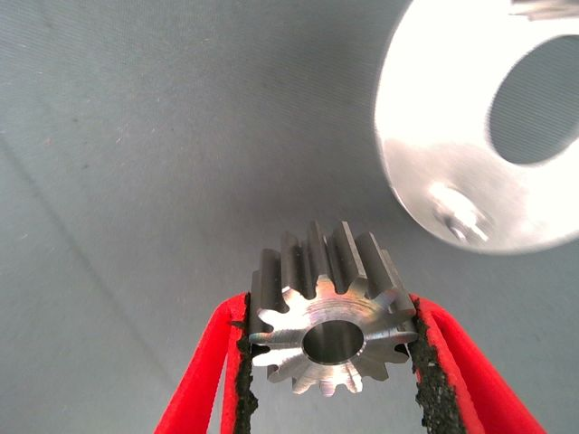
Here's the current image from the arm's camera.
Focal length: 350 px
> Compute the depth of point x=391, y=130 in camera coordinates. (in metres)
roughly 0.146 meters
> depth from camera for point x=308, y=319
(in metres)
roughly 0.082 meters
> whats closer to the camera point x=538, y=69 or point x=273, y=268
point x=273, y=268
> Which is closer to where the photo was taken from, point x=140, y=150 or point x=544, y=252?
point x=140, y=150
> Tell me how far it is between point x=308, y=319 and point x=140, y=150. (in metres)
roughly 0.112 meters
